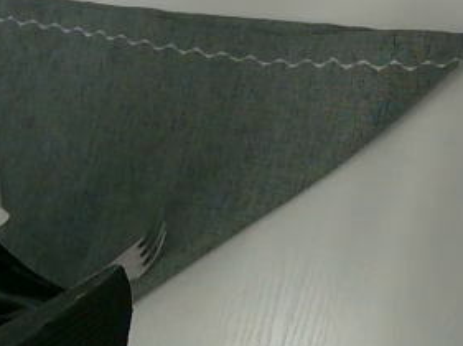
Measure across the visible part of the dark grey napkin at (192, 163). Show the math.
Actual size ≈ 17.8 cm
Edges: (183, 268), (205, 17)
Size in pixels = sqrt((205 - 183)^2 + (268 - 17)^2) = 252 px
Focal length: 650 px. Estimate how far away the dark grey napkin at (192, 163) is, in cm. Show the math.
Depth = focal length * actual size / size in pixels = 650 * 17.8 / 252 = 45.9 cm
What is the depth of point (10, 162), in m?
0.49
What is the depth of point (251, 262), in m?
0.41
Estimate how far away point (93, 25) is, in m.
0.49
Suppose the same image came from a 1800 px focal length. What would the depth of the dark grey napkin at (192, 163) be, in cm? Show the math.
Depth = focal length * actual size / size in pixels = 1800 * 17.8 / 252 = 127.1 cm
